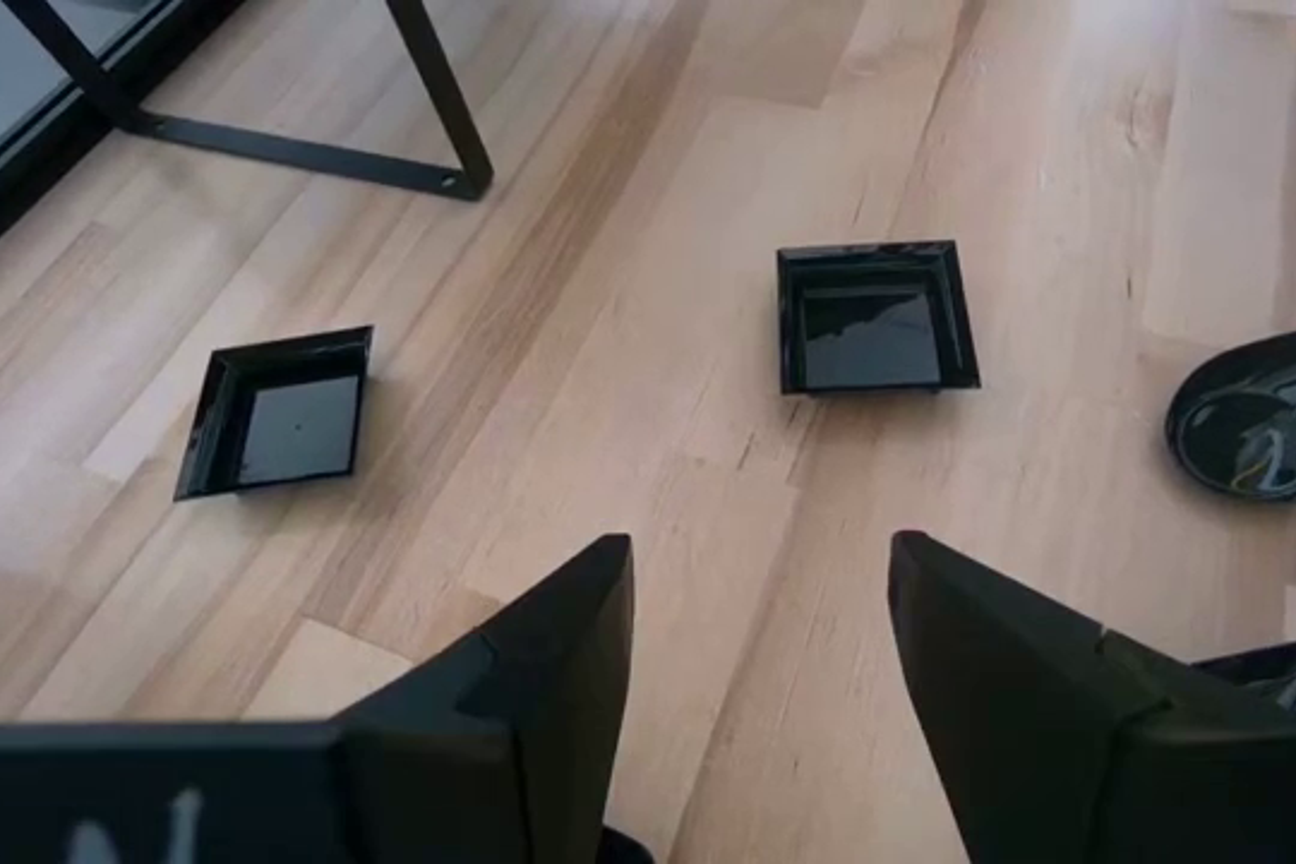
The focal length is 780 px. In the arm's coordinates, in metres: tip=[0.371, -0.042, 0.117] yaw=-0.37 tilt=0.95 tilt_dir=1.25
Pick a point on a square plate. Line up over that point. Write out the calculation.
Square plate: at (877, 318)
Going straight down, the gripper lands at: (770, 762)
Gap right in the picture ≈ 0.044 m
Gap up in the picture ≈ 0.143 m
Picture right, in the arm's axes = (cos(yaw), sin(yaw)) = (cos(-0.37), sin(-0.37)) = (0.932, -0.362)
Picture up, in the arm's axes = (-sin(yaw), cos(yaw)) = (0.362, 0.932)
Move = gap right × picture right + gap up × picture up = 0.044 × (0.932, -0.362) + 0.143 × (0.362, 0.932) = (0.093, 0.117) m
Goal = tip + move = (0.371, -0.042) + (0.093, 0.117) = (0.464, 0.075) m
Distance to move = √(0.093² + 0.117²) = 0.149 m
Lined up already (within 0.02 m)? 0.149 ≥ 0.02, so no
